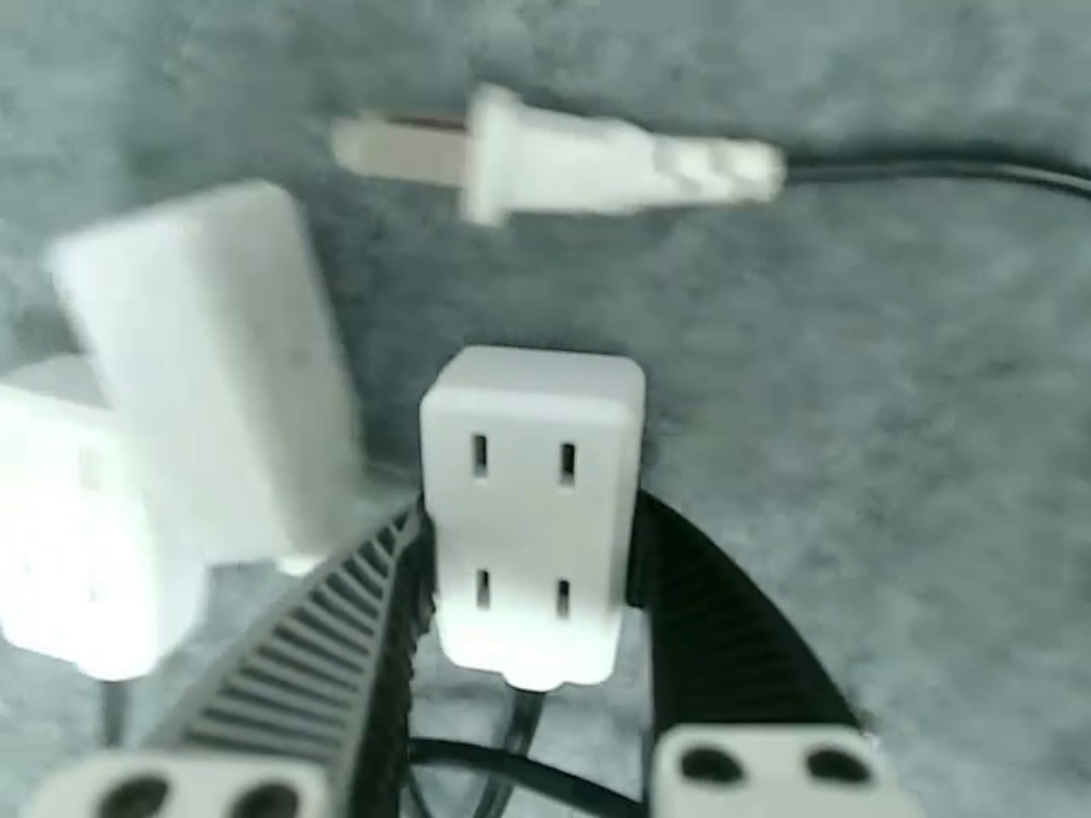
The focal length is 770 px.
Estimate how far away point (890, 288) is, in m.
0.116
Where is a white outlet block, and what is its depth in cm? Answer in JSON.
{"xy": [532, 428], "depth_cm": 11.3}
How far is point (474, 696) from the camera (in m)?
0.161
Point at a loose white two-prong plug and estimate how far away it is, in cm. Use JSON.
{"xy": [565, 157], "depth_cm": 10.9}
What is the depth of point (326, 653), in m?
0.092
